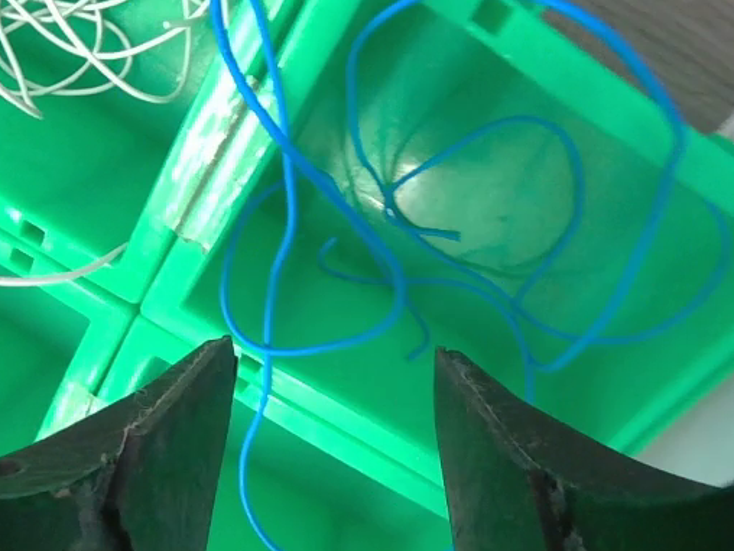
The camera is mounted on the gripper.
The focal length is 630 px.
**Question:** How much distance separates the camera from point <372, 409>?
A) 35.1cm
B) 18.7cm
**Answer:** B

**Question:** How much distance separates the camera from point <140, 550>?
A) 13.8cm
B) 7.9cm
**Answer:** B

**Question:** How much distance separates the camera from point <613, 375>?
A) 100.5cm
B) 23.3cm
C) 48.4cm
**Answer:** B

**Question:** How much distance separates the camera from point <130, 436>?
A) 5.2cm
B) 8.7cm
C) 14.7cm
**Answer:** B

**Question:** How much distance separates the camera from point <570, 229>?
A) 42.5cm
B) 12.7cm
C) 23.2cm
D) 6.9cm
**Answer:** C

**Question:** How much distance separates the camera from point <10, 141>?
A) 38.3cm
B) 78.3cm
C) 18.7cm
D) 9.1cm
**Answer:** C

